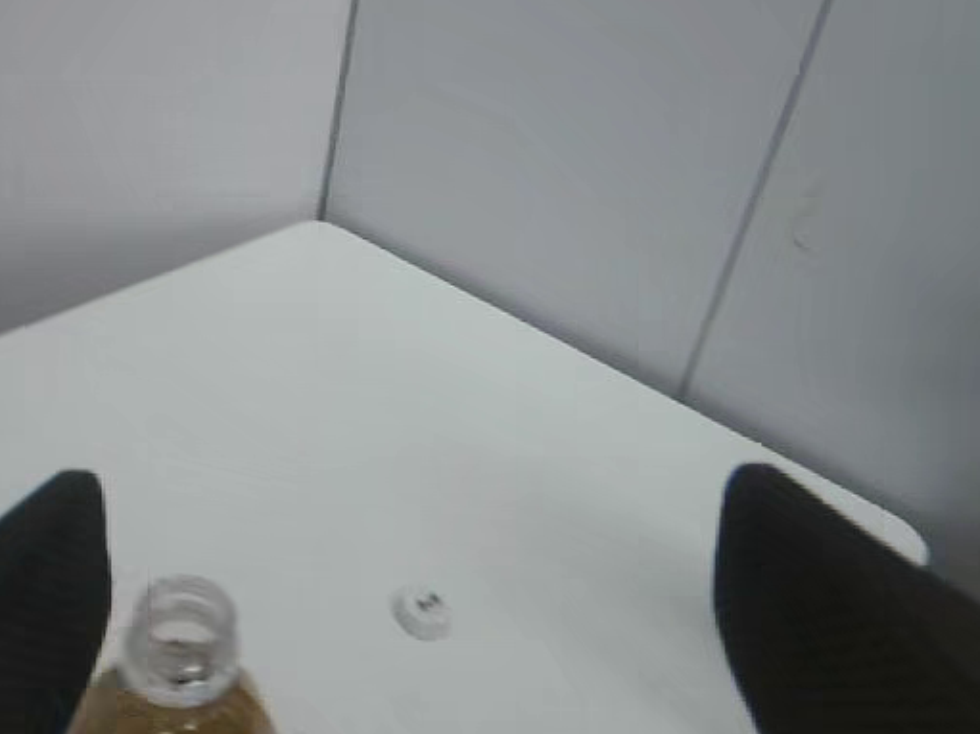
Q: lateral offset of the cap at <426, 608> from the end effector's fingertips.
Right 1.4 centimetres.
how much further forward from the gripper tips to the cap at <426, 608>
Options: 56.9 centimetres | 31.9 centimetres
31.9 centimetres
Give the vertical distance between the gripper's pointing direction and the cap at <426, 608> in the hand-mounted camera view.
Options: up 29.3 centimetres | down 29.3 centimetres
down 29.3 centimetres
